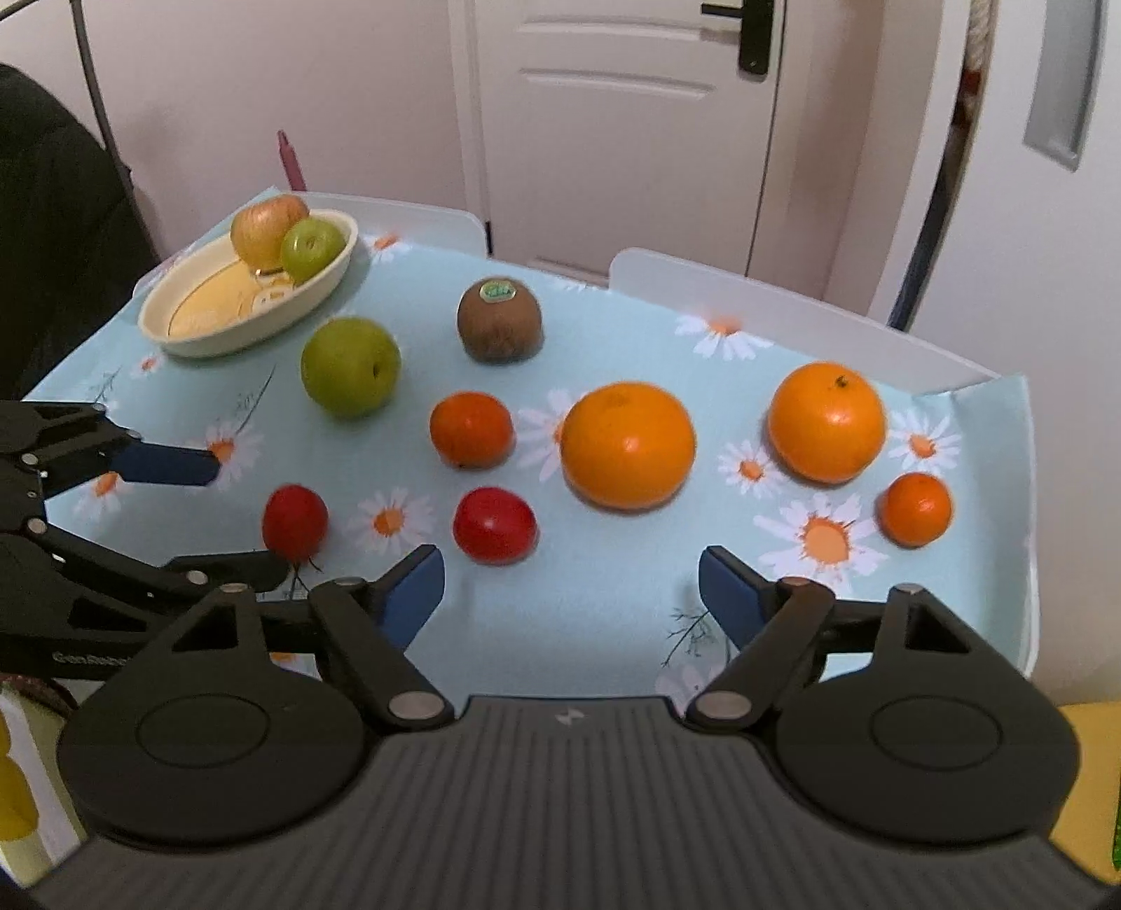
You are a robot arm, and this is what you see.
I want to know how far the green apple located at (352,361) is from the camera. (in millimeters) I'd say 245 millimeters.
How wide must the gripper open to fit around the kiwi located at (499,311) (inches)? Around 1.9 inches, I'd say.
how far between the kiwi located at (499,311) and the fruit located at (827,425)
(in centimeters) The distance is about 18.0 centimeters.
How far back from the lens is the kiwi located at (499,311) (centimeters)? I'd say 28.4 centimeters.
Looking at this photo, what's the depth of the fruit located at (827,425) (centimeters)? That's 21.6 centimeters.
